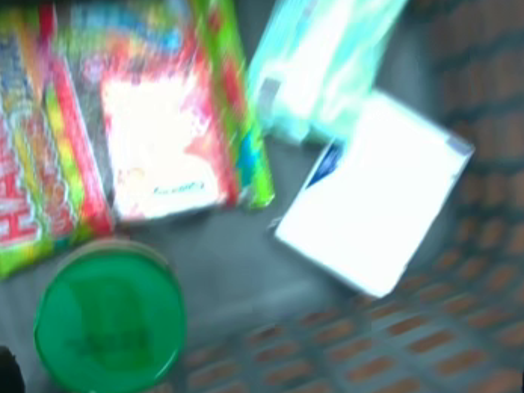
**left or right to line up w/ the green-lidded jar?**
Looks like left.

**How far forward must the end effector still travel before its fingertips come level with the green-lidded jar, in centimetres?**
Roughly 9.7 cm ahead of the tips.

